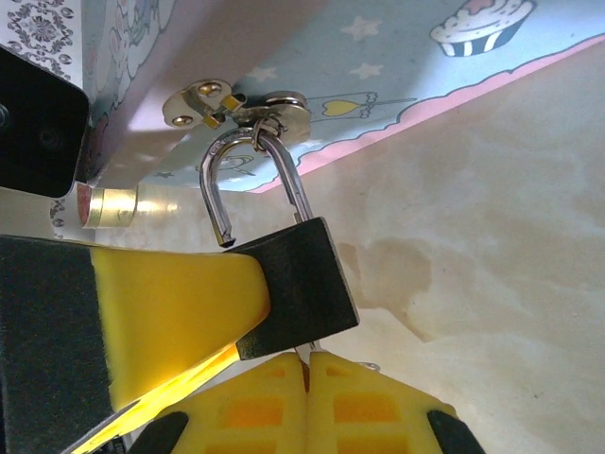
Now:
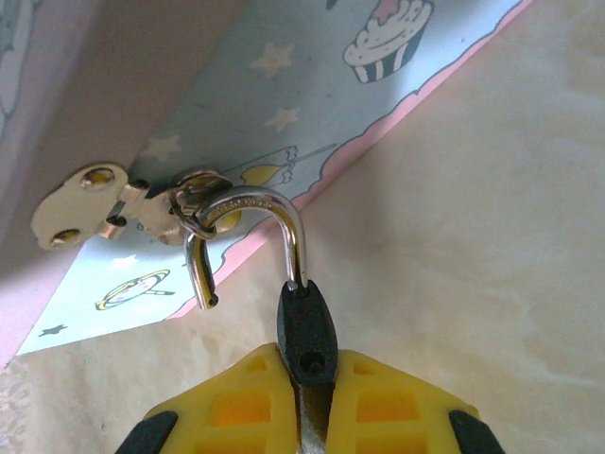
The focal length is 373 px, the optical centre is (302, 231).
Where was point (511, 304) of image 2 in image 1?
[565, 165]
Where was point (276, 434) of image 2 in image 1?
on the gripper
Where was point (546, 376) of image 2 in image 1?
[593, 233]
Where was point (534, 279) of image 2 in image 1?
[592, 137]
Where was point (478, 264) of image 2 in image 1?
[536, 130]
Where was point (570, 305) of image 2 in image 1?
out of view
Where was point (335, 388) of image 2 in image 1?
on the gripper
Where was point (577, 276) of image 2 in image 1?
out of view
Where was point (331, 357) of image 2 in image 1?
on the gripper
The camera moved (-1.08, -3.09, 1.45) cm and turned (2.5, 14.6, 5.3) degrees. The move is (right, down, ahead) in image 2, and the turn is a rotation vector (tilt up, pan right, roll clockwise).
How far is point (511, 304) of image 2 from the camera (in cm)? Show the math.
Same point in image 1: (565, 165)
Lens distortion: small
Corrected for the turn = (565, 165) rotated by (-2.5, -14.6, -5.3) degrees = (436, 172)
Disparity in y = 172 − 304 = -132 px
Pixels from centre = 172 − 231 = -59 px
Depth = (focal length × move down − pixels from centre × move ahead) ÷ disparity = (373 × (-3.09) − (-59) × 1.45) ÷ (-132) = (-1152.57 − (-85.55)) ÷ (-132) = -1067.02 ÷ (-132) = 8.1 cm
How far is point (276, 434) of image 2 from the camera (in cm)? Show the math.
Same point in image 1: it moves with the camera, so can't triangulate
Depth ≈ 5.8 cm
